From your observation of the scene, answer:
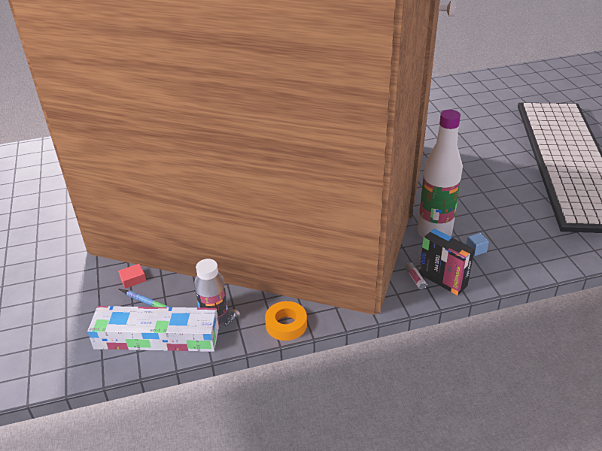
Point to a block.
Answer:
[132,276]

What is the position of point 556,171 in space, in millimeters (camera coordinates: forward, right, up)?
(1244, 485, 102)

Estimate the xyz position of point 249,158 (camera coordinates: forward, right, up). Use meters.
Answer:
(0.880, -0.069, 0.090)

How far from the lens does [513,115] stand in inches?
56.66

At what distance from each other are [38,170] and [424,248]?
79.6 centimetres

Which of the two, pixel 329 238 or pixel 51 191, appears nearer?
pixel 329 238

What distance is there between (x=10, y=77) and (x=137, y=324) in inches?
103.58

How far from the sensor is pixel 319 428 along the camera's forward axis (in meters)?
1.615

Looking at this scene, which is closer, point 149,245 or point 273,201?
point 273,201

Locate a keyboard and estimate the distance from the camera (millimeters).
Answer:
[567, 163], 1262 millimeters

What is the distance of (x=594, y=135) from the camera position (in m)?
1.367

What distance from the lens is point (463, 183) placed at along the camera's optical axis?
1.250m

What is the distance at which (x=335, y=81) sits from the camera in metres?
0.769

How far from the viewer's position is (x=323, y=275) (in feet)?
3.202

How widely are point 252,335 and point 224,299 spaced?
67 mm

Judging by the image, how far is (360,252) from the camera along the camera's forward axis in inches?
36.41

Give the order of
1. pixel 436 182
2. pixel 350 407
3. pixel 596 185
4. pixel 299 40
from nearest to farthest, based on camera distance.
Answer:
1. pixel 299 40
2. pixel 436 182
3. pixel 596 185
4. pixel 350 407

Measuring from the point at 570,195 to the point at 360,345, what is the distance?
31.71 inches

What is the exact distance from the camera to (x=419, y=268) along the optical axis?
42.16 inches
